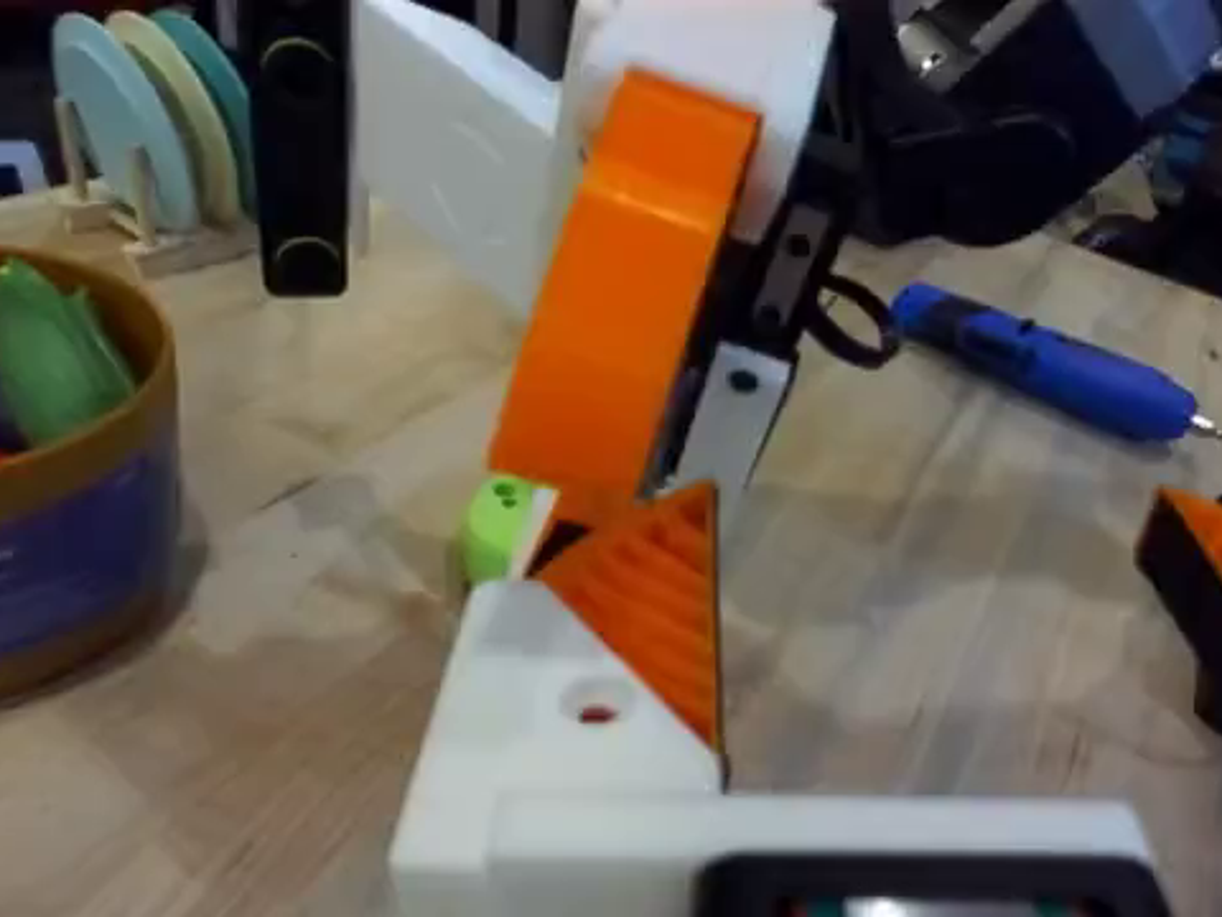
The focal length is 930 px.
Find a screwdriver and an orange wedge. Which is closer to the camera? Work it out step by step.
Screwdriver: at (1045, 360), depth ≈ 60.1 cm
Orange wedge: at (637, 284), depth ≈ 11.2 cm
Depths: 11.2 < 60.1
Answer: orange wedge
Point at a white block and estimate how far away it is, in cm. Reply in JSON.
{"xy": [703, 54], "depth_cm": 12.2}
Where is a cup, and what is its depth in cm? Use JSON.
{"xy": [39, 513], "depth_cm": 25.7}
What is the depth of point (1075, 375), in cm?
59.2
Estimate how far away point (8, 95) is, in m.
2.945
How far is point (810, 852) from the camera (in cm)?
11.5
